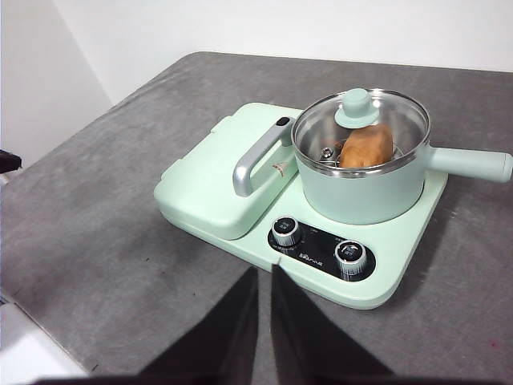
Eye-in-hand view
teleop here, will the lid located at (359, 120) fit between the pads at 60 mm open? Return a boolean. False
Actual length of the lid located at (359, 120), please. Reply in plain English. I'd guess 153 mm.
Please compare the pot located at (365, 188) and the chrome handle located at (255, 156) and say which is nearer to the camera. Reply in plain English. The pot is closer to the camera.
